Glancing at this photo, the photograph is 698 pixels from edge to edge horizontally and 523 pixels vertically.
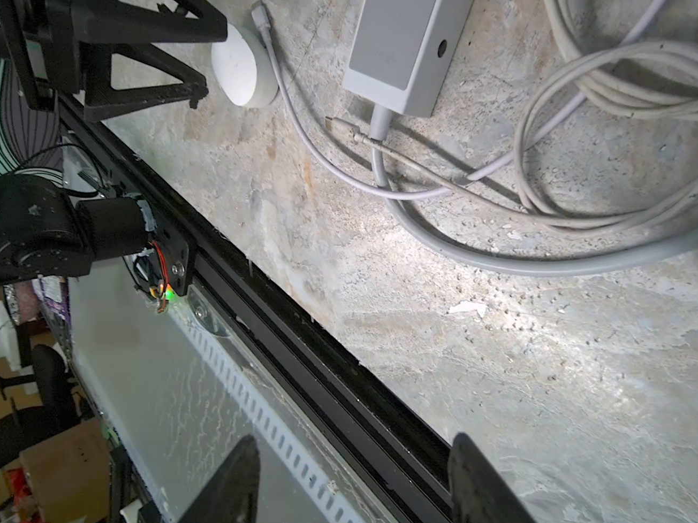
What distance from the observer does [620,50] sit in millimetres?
137

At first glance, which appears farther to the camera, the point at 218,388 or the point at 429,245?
the point at 218,388

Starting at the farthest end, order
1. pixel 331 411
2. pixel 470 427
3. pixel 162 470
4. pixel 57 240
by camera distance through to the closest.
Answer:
1. pixel 162 470
2. pixel 57 240
3. pixel 331 411
4. pixel 470 427

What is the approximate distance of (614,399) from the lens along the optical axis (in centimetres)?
17.4

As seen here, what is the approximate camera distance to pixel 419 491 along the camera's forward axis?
0.251 metres

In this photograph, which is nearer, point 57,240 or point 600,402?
point 600,402

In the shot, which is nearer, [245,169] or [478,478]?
[478,478]

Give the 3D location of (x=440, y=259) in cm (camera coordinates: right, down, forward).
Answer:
(5.4, -0.2, 21.4)

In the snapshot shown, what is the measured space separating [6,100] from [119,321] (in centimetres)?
34.0

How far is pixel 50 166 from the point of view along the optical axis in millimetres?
591

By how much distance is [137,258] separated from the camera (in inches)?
16.59

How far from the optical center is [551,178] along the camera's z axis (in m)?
0.173

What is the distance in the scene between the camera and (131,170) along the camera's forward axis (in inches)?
16.82

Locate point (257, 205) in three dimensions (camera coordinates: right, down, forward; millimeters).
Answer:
(-78, -45, 305)

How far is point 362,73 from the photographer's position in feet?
0.613

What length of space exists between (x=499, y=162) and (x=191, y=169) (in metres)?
0.294

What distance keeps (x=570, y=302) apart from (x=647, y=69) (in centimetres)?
9.8

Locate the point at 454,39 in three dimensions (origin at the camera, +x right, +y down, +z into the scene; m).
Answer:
(0.053, -0.104, 0.179)

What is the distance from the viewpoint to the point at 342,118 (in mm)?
234

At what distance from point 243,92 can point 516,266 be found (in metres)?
0.209

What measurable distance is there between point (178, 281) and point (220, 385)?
115mm

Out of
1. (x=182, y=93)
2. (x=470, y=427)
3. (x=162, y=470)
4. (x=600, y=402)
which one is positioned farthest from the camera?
(x=162, y=470)

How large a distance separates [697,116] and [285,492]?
0.388 m
